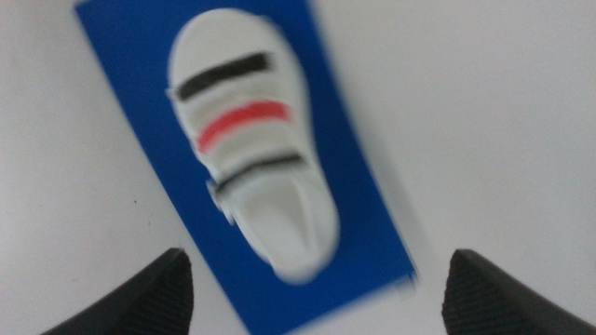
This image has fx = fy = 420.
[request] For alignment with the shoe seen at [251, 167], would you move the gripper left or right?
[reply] Left, that's it.
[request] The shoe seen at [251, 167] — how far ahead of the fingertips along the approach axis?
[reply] Approx. 0.076 m.
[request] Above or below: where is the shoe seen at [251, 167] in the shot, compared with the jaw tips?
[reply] The shoe seen at [251, 167] appears above the jaw tips in the shot.
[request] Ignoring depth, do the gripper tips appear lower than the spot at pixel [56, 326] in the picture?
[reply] No.
